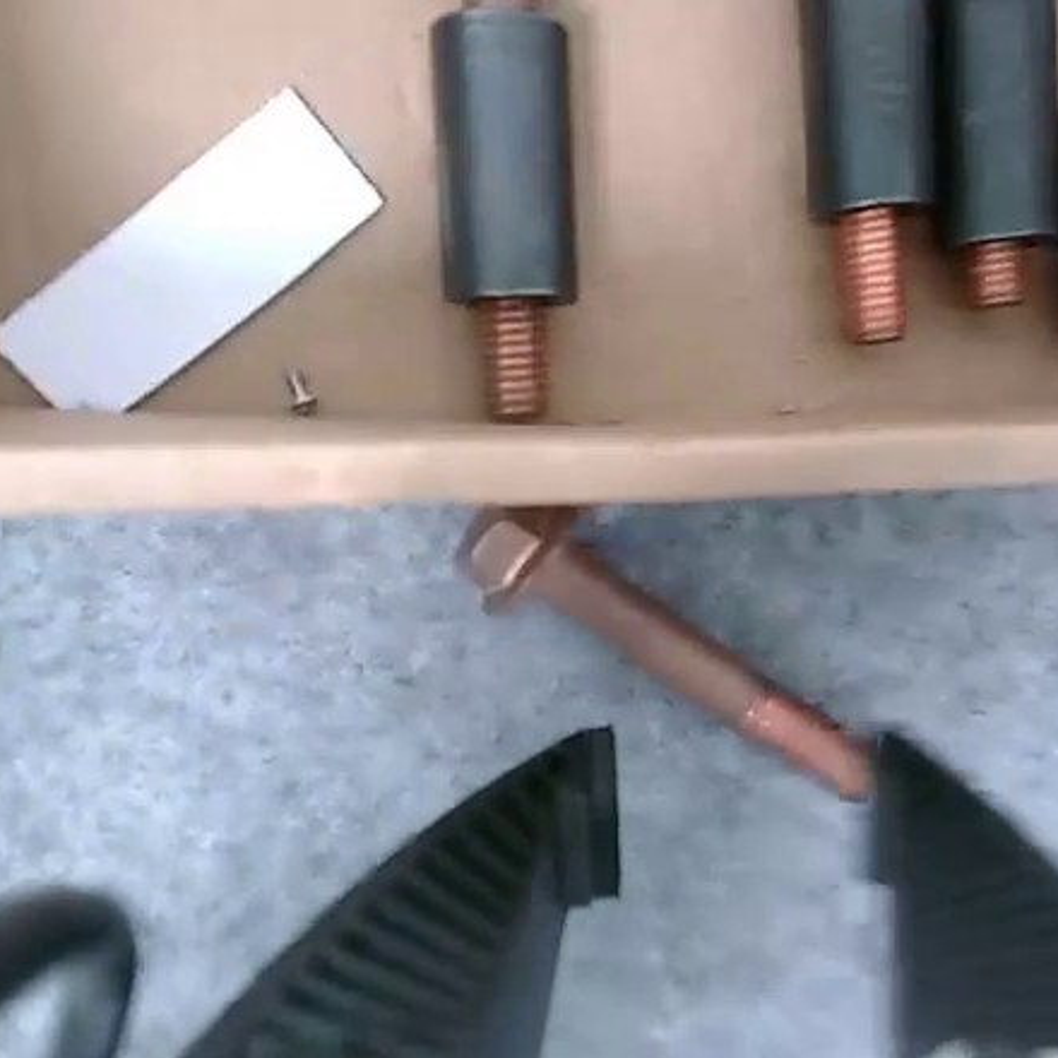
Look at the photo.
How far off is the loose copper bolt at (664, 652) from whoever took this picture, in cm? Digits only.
15.7
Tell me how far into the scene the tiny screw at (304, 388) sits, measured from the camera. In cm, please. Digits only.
14.8
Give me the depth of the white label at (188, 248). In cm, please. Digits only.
14.2
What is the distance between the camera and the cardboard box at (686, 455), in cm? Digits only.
9.6
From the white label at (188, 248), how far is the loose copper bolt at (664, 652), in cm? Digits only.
8.3
